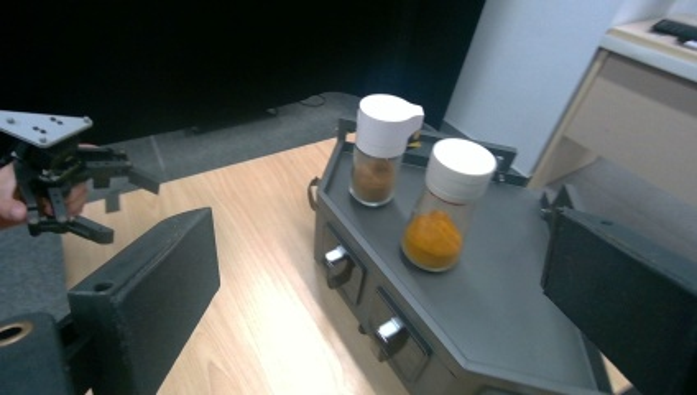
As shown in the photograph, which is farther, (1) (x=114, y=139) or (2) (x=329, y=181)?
(1) (x=114, y=139)

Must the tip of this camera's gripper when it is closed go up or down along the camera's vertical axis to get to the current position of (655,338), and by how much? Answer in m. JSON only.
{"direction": "down", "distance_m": 0.020}

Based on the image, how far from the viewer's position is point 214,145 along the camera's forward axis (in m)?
1.858

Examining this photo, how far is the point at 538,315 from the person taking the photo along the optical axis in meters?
0.394

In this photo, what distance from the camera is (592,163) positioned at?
211.1 cm

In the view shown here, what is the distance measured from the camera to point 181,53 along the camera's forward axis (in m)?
1.584

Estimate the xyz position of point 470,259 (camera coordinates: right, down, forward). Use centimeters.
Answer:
(15.3, 7.7, 44.5)

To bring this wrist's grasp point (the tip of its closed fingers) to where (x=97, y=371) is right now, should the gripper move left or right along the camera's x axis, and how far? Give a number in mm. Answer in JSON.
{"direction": "left", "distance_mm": 52}

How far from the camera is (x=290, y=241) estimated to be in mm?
614

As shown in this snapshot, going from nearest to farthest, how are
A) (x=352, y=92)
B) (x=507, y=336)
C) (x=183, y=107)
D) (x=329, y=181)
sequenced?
(x=507, y=336), (x=329, y=181), (x=183, y=107), (x=352, y=92)

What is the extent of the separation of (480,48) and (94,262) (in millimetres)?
1904

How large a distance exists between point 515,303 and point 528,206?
0.188m

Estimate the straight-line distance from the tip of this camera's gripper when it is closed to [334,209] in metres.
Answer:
0.335

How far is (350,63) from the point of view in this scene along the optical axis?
2.088 m

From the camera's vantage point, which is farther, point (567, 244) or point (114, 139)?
point (114, 139)

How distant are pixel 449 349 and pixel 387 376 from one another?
161 mm

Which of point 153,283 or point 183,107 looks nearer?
point 153,283

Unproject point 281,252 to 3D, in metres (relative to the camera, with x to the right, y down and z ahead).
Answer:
(-0.110, 0.091, 0.594)

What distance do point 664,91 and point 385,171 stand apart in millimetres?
1352

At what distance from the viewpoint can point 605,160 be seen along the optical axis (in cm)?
213.6

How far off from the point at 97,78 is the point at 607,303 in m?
1.840

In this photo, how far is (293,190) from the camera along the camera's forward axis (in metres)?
0.714

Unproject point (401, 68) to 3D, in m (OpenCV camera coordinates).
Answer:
(0.296, -0.708, 1.957)

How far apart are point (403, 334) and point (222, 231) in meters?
0.372

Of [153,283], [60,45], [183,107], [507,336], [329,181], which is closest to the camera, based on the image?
[153,283]

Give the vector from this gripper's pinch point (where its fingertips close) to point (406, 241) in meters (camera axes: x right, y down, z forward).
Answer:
(0.061, 0.045, 0.312)

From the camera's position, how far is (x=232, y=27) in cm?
163.2
